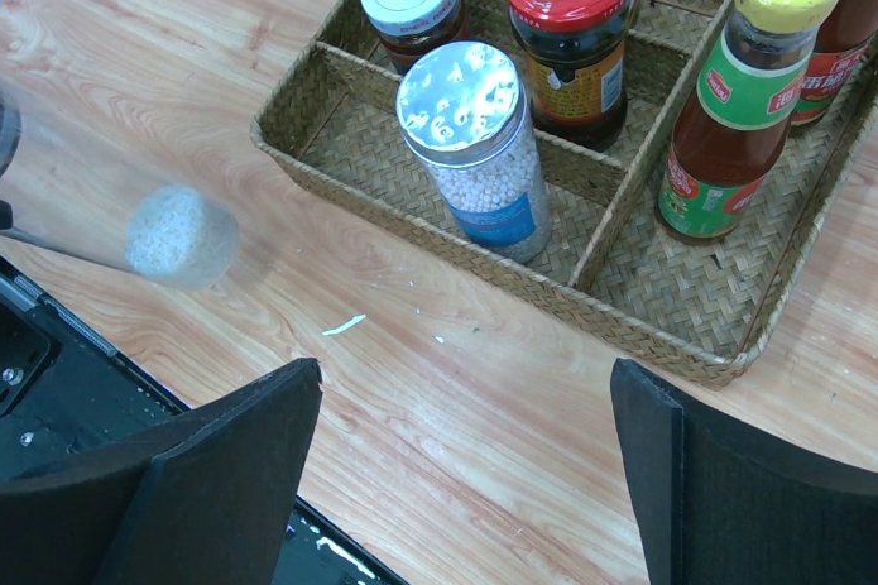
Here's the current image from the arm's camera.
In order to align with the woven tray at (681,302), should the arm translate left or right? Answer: right
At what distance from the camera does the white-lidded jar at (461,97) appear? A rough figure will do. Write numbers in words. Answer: twenty-four centimetres
